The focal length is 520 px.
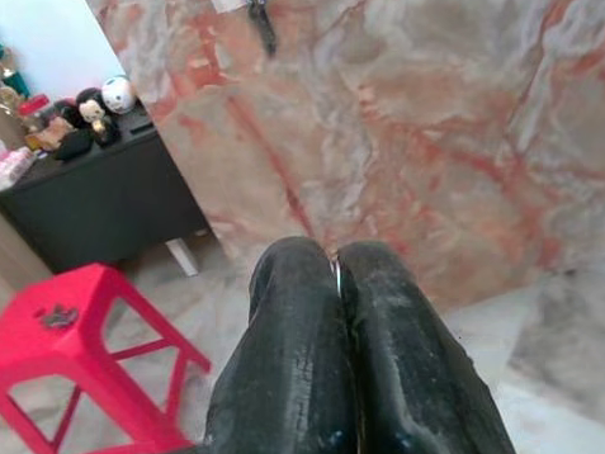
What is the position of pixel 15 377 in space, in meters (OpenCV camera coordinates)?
(-0.578, 0.302, 1.003)

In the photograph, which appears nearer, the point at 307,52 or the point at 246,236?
the point at 307,52

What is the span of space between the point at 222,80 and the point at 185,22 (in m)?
0.090

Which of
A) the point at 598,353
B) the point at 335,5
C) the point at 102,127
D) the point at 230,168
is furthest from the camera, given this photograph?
the point at 102,127

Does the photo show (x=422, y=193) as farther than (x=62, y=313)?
No

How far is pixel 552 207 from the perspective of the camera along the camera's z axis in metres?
0.839

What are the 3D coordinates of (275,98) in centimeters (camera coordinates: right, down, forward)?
(-4.0, -18.7, 73.7)

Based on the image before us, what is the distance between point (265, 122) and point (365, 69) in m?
0.163

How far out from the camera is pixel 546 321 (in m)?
1.101

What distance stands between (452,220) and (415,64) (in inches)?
10.41

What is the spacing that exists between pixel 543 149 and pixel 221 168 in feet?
1.645

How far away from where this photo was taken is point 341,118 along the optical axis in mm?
754

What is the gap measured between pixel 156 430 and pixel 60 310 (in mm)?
325

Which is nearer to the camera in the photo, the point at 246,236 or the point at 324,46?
the point at 324,46

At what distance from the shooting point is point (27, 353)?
3.202ft

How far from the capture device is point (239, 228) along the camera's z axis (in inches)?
32.80

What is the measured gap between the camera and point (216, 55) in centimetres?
70.7

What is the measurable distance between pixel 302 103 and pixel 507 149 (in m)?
0.327

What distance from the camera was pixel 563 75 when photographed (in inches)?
29.11

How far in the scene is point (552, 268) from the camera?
0.893 metres

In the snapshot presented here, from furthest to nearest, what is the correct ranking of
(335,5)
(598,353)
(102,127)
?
(102,127)
(598,353)
(335,5)

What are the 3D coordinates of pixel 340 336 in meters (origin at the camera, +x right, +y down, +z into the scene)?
(0.005, 0.014, 0.067)

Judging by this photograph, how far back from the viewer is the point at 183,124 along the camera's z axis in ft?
2.465
